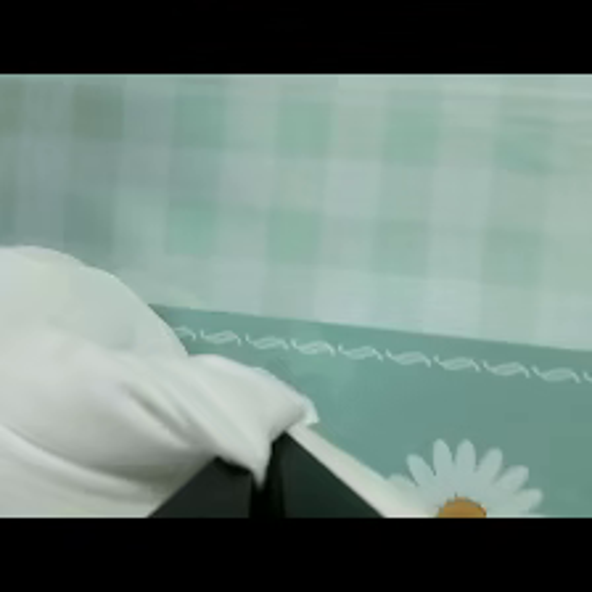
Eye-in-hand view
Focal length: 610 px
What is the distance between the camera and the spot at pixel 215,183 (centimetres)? Roughly 46.0 centimetres from the viewpoint.
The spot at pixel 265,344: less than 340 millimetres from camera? no
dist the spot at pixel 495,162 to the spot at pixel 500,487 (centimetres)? About 23.6 centimetres apart.
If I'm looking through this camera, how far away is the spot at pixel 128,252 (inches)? 18.4 inches, roughly.
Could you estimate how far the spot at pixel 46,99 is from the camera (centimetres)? That's 46.8 centimetres.
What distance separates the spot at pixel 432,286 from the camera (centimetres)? 44.7 centimetres.
